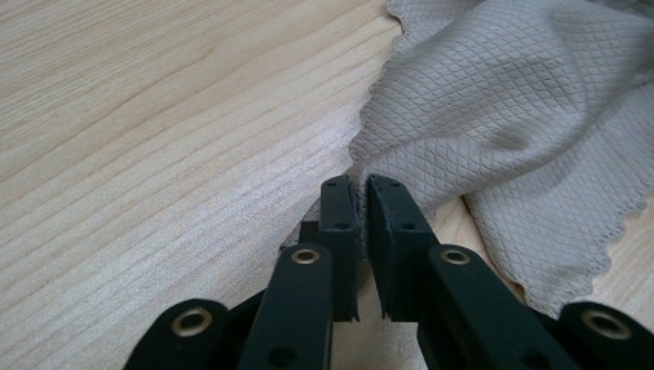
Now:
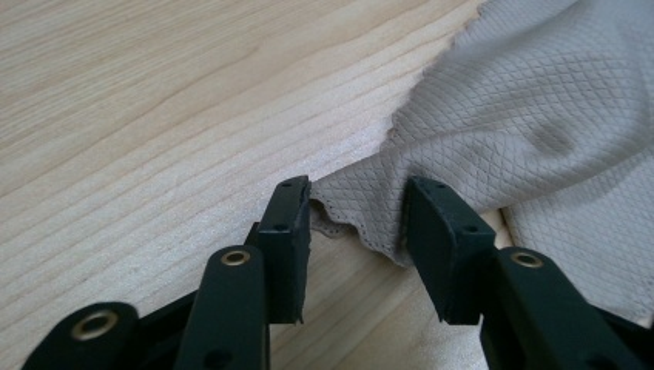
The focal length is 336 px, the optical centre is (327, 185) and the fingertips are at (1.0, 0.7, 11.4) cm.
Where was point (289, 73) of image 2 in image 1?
[245, 71]
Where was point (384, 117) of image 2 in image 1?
[341, 107]
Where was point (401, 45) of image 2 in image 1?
[354, 38]
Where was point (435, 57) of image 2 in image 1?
[387, 47]
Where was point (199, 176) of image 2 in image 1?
[159, 175]
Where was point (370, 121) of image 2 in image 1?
[328, 111]
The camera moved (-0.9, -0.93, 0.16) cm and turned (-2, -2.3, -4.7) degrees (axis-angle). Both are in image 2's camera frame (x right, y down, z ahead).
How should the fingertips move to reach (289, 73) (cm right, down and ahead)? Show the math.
In image 1: (245, 71)
Lens distortion: small
Without the rotation = (245, 71) rotated by (2, 2.3, 4.7) degrees = (268, 53)
Disparity in x = 268 - 289 = -21 px
Pixels from centre = 268 - 327 = -59 px
Depth = (focal length * move right - pixels from centre * move ahead) / disparity = (336 * (-0.9) - (-59) * 0.16) / (-21) = (-302.4 - (-9.44)) / (-21) = -292.96 / (-21) = 14.0 cm
Right of the camera = (x - centre x) * depth / focal length = (289 - 327) * 14.0 / 336 = -1.6 cm
Down from the camera = (y - centre y) * depth / focal length = (73 - 185) * 14.0 / 336 = -4.7 cm
Offset = (right, down, depth) - fingertips = (-1.6, -4.7, 14.0) - (1.0, 0.7, 11.4) = (-2.6, -5.4, 2.6) cm
Between the fingers? no
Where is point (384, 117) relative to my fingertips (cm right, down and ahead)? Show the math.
In image 1: (341, 107)
Lens distortion: small
Without the rotation = (341, 107) rotated by (2, 2.3, 4.7) degrees = (362, 96)
Disparity in x = 362 - 384 = -22 px
Pixels from centre = 362 - 327 = 35 px
Depth = (focal length * move right - pixels from centre * move ahead) / disparity = (336 * (-0.9) - 35 * 0.16) / (-22) = (-302.4 - 5.6) / (-22) = -308 / (-22) = 14.0 cm
Right of the camera = (x - centre x) * depth / focal length = (384 - 327) * 14.0 / 336 = 2.4 cm
Down from the camera = (y - centre y) * depth / focal length = (117 - 185) * 14.0 / 336 = -2.8 cm
Offset = (right, down, depth) - fingertips = (2.4, -2.8, 14.0) - (1.0, 0.7, 11.4) = (1.4, -3.5, 2.6) cm
Between the fingers? no
